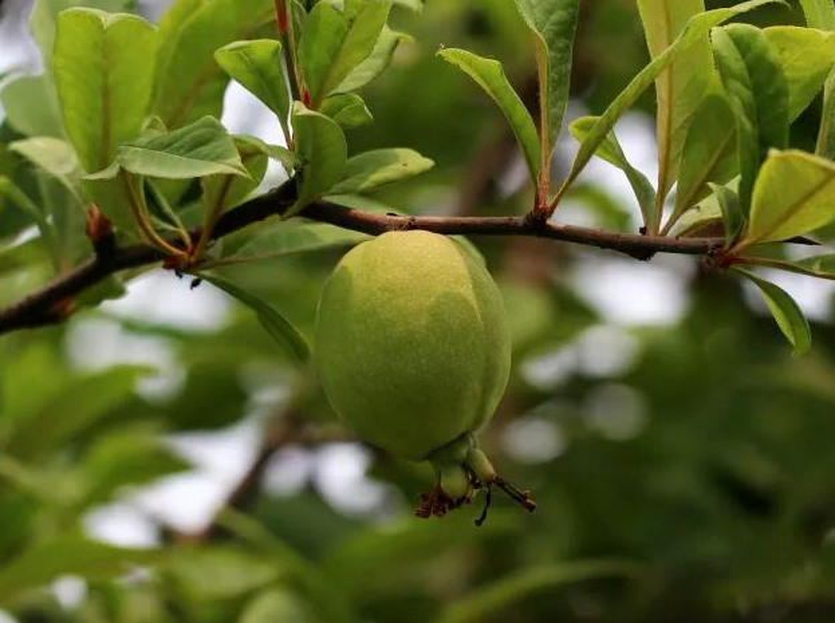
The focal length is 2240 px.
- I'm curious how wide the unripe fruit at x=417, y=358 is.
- 4.1 cm.
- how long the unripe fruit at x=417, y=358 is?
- 6.6 cm.
